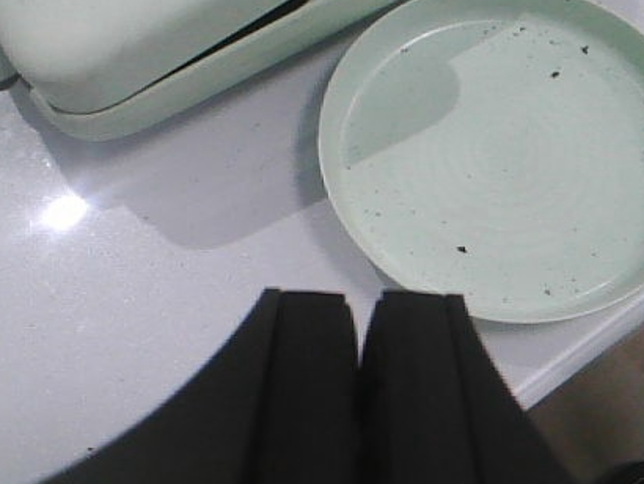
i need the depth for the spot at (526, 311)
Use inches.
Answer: roughly 14 in
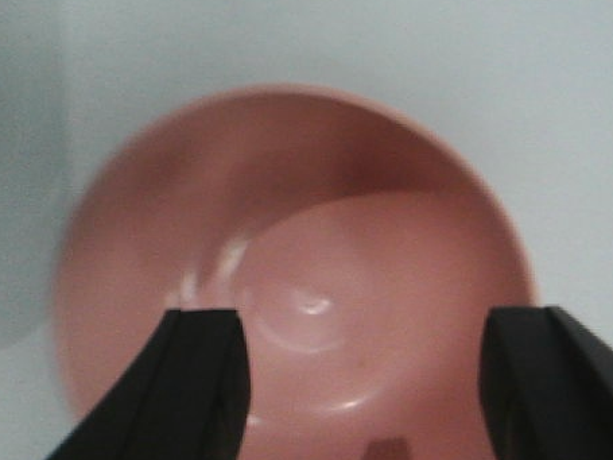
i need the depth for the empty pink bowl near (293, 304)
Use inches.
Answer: roughly 9 in
